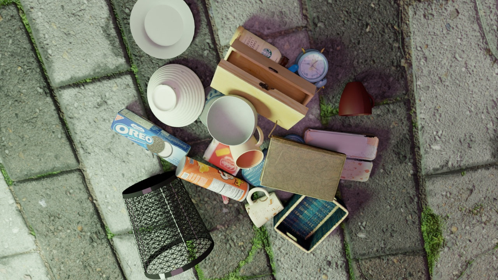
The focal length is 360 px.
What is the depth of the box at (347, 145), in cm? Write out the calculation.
Edge pixels: (303, 138), (377, 146)
Real span ≈ 22.0 cm
Span in the image = √((377 - 303)² + (146 - 138)²) = 74 px
Distance = focal length · real span / span in the image = 360 · 22.0 / 74 = 107.0 cm
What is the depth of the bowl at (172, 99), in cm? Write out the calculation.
Edge pixels: (175, 64), (175, 127)
Real span ≈ 17.1 cm
Span in the image = 127 - 64 = 63 px
Distance = focal length · real span / span in the image = 360 · 17.1 / 63 = 97.7 cm
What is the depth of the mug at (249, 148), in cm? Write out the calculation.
Edge pixels: (232, 158), (263, 135)
Real span ≈ 10.7 cm
Span in the image = √((263 - 232)² + (158 - 135)²) = 39 px
Distance = focal length · real span / span in the image = 360 · 10.7 / 39 = 98.8 cm
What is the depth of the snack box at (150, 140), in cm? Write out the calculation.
Edge pixels: (115, 115), (186, 155)
Real span ≈ 23.4 cm
Span in the image = √((186 - 115)² + (155 - 115)²) = 81 px
Distance = focal length · real span / span in the image = 360 · 23.4 / 81 = 104.0 cm
